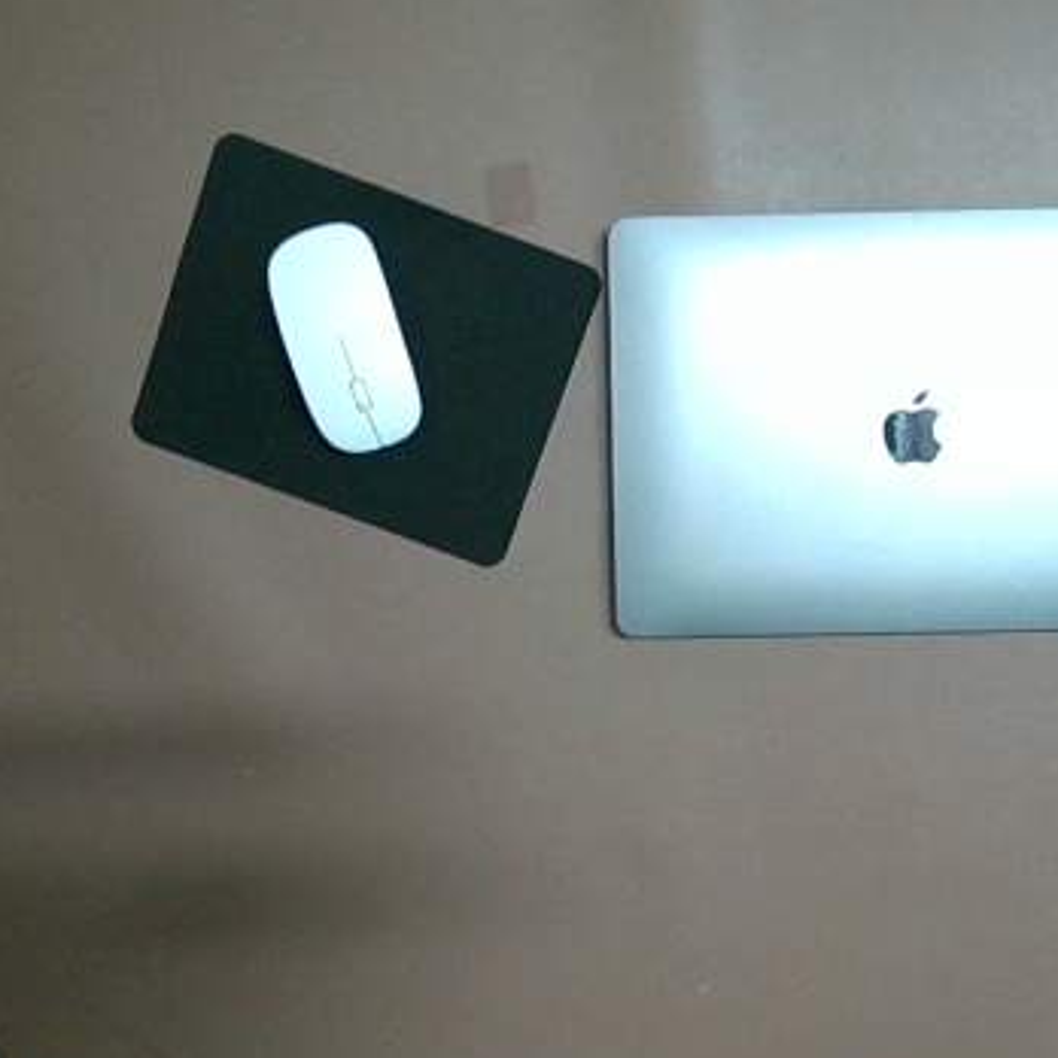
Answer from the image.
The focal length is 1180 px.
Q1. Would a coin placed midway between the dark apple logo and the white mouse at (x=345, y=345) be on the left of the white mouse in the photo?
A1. no

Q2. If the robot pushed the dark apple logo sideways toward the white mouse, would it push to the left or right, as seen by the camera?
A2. left

